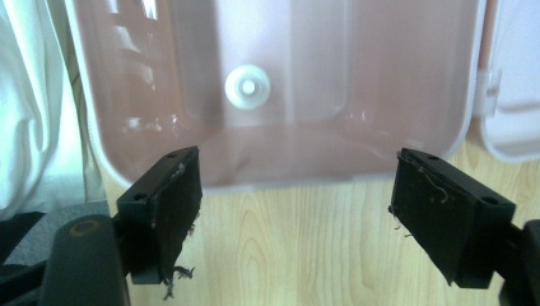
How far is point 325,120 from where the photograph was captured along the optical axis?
241 mm

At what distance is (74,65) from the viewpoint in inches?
9.59

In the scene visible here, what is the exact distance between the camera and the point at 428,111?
0.490ft

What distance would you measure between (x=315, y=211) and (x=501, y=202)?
209 millimetres

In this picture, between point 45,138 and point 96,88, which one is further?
point 45,138

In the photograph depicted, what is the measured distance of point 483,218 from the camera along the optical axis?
6.5cm

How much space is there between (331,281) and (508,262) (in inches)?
10.04

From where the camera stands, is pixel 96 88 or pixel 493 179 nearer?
pixel 96 88

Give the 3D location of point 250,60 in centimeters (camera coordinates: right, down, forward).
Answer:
(-1.6, -7.4, 22.4)

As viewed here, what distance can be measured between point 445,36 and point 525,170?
23.7 centimetres

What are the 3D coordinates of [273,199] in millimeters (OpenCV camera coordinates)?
(3, 44, 262)

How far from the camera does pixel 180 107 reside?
8.89 inches

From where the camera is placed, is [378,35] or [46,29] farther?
[46,29]

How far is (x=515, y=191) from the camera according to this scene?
0.28 meters

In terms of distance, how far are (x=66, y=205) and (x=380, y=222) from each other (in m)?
0.35

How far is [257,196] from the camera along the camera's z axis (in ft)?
0.85

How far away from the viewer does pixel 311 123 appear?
0.24 meters

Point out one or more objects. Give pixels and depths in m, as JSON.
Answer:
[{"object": "disc", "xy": [247, 87], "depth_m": 0.229}, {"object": "white cloth", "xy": [32, 115], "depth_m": 0.233}]
